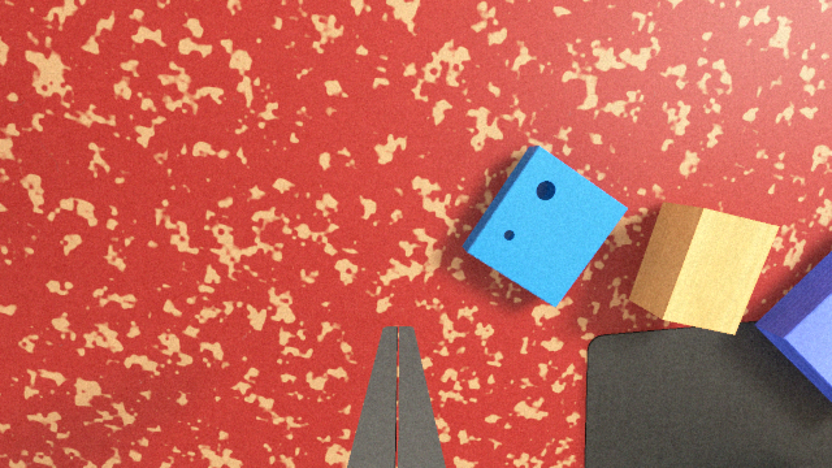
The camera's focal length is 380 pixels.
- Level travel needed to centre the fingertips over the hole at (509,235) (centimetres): 5.9
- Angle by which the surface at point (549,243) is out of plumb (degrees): 90
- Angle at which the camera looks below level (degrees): 78
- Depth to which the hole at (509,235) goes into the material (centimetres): 0.5
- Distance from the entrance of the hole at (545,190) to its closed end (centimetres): 1.0
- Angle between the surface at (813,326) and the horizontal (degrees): 0
